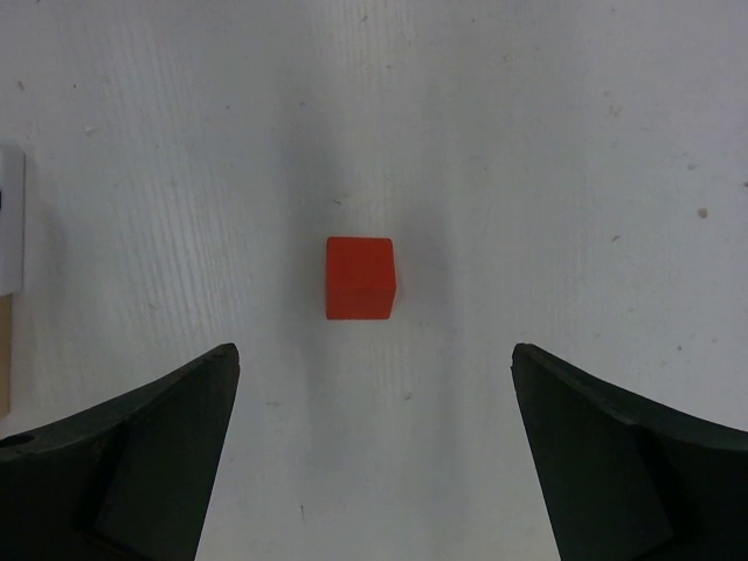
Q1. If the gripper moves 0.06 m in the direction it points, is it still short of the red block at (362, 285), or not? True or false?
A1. false

